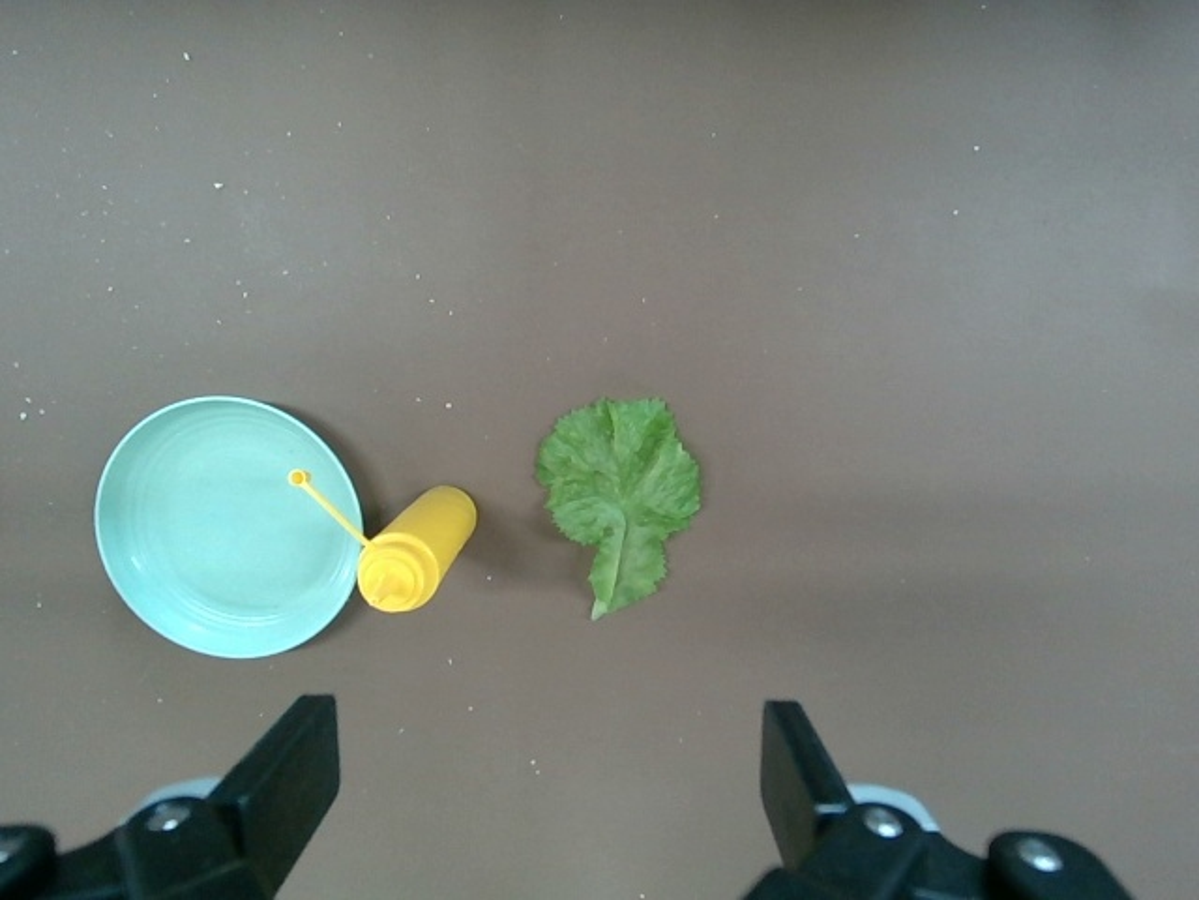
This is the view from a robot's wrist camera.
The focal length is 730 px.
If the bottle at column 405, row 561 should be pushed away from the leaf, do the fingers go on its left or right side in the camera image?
right
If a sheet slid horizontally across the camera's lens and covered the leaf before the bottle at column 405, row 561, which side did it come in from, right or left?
right
